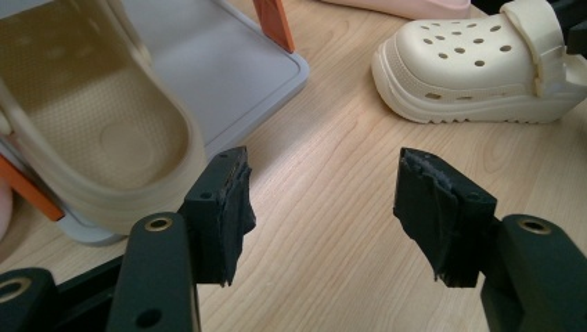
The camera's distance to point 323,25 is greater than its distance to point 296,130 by 3 in.
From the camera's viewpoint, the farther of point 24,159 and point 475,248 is point 24,159.
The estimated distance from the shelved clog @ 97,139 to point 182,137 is 2 in.
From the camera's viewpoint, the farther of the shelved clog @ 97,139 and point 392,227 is point 392,227.
